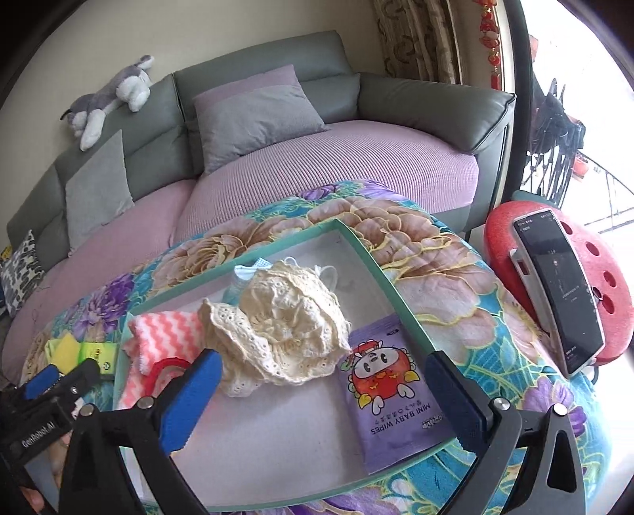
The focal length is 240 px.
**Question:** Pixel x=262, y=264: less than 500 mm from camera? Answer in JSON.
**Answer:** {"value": true}

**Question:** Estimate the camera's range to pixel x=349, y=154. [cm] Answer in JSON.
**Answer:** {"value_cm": 49.0}

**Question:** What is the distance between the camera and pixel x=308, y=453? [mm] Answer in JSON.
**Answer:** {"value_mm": 137}

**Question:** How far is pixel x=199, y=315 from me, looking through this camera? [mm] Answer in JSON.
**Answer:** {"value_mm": 178}

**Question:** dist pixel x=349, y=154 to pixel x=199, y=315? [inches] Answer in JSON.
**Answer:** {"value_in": 18.4}

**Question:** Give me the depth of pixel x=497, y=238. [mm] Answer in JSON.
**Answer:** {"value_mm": 253}

